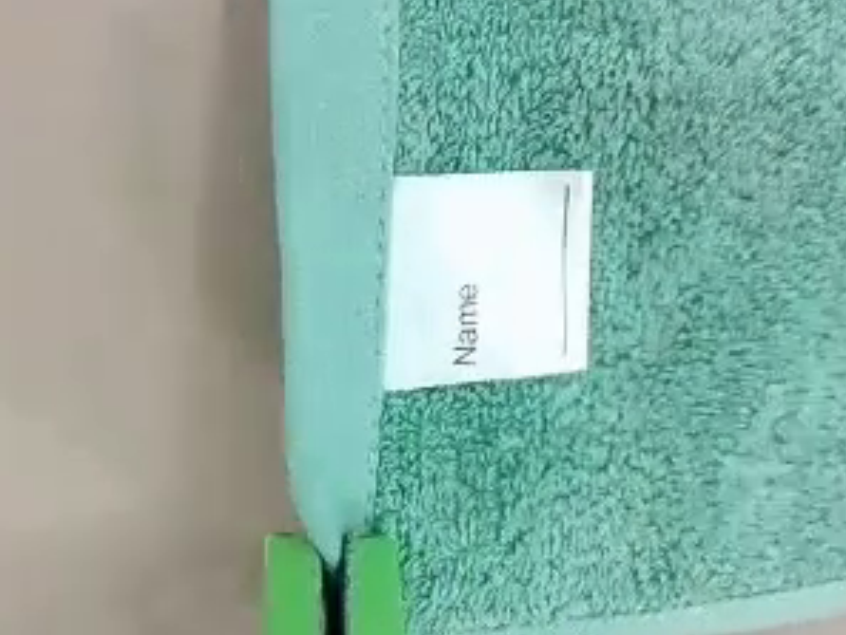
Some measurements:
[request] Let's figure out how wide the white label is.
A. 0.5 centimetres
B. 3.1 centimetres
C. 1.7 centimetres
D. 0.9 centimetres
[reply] B
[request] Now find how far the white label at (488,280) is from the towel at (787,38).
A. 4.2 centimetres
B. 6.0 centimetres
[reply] B
